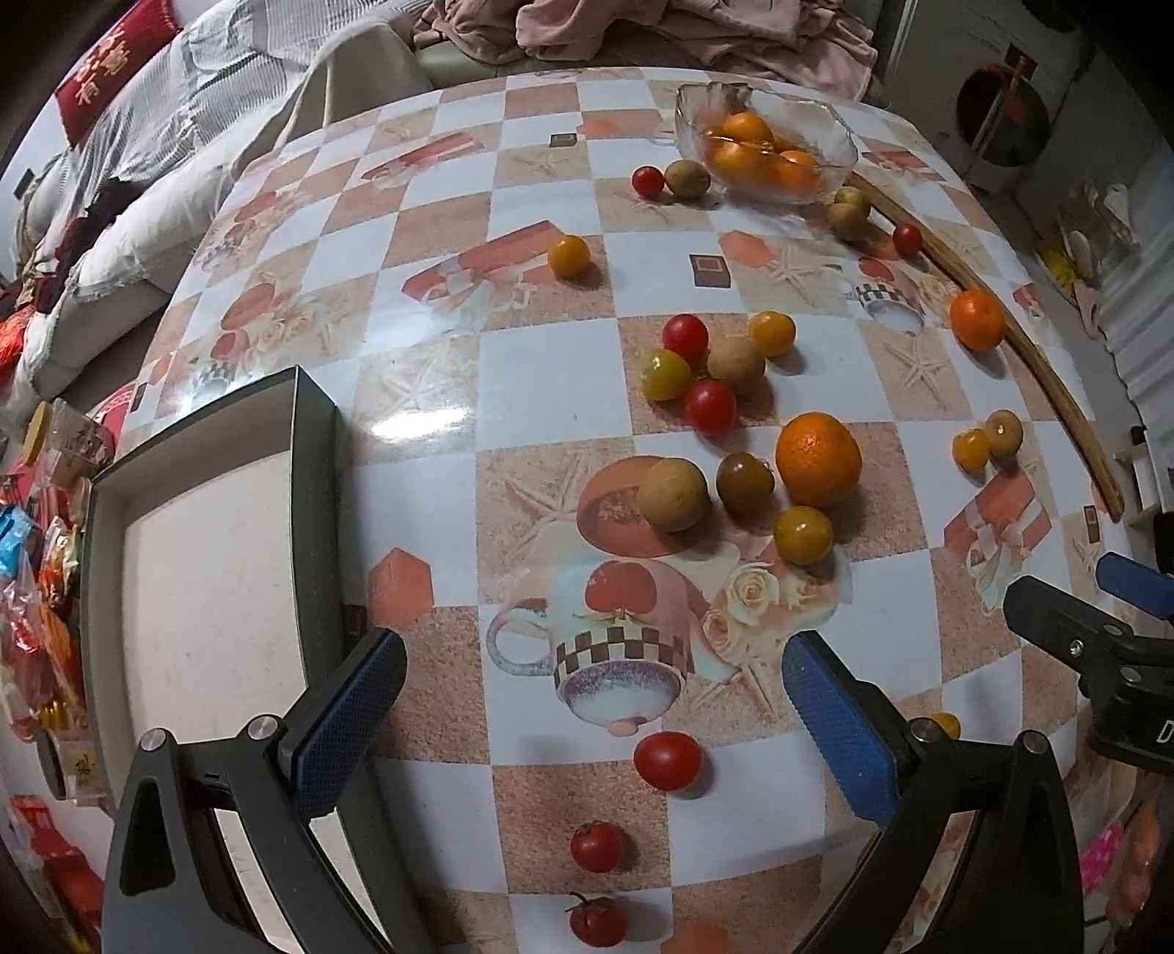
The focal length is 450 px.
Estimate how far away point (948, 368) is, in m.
0.194
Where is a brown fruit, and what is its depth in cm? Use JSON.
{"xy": [674, 494], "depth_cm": 15.7}
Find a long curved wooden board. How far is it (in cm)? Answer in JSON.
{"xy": [943, 256], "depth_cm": 20.8}
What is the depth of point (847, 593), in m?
0.163
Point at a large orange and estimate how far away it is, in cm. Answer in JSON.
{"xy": [817, 452], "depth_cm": 15.1}
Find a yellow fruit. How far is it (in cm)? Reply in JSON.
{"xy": [800, 528], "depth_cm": 15.6}
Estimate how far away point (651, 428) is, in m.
0.188
